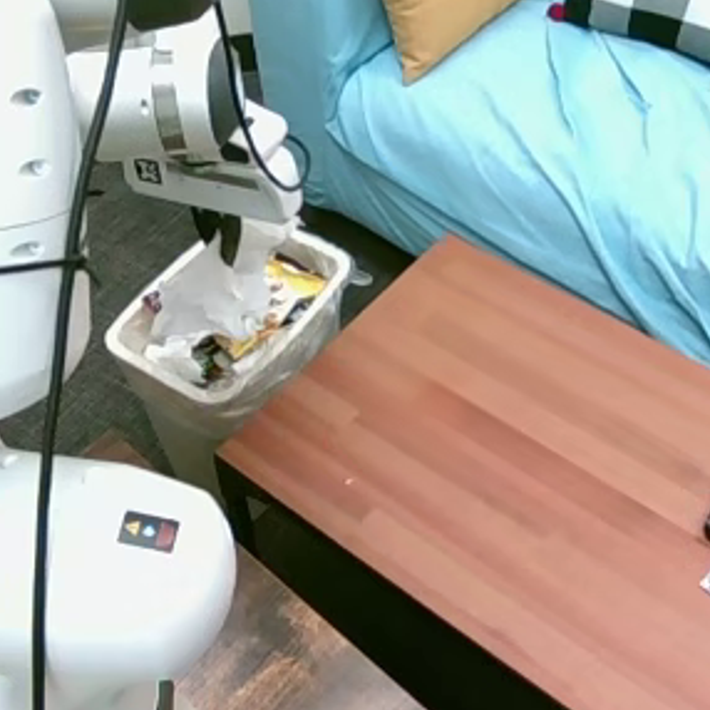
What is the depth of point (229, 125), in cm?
85.4
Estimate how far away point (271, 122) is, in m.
0.978
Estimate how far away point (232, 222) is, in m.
1.067
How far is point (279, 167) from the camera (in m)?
0.980
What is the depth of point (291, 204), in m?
1.009
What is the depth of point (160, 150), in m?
0.860
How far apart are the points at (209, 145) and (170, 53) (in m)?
0.086
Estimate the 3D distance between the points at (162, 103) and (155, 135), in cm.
3.0
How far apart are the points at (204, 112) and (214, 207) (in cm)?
22.7
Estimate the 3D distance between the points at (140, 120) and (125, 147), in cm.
3.1
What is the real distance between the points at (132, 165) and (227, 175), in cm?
11.9
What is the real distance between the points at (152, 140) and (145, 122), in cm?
1.8
